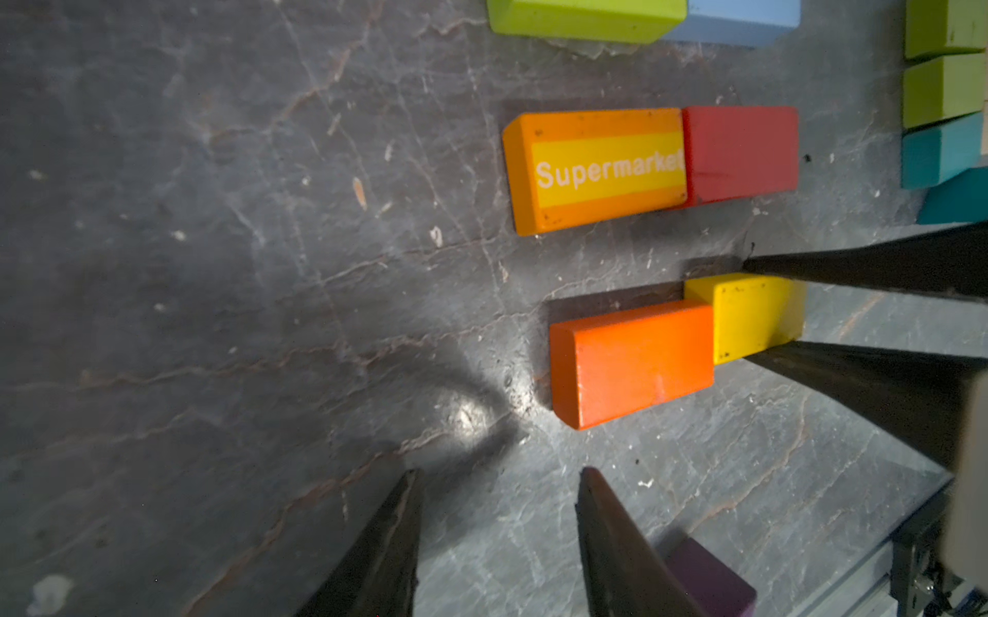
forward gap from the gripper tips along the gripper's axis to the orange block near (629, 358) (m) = 0.026
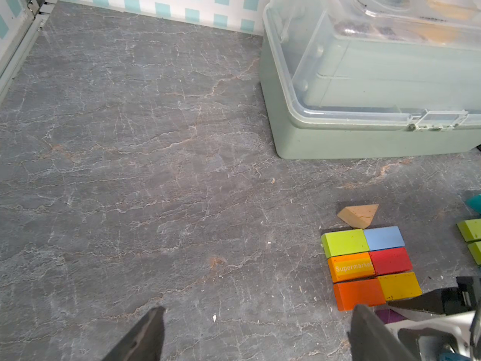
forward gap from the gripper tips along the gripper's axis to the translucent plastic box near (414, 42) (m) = 0.239
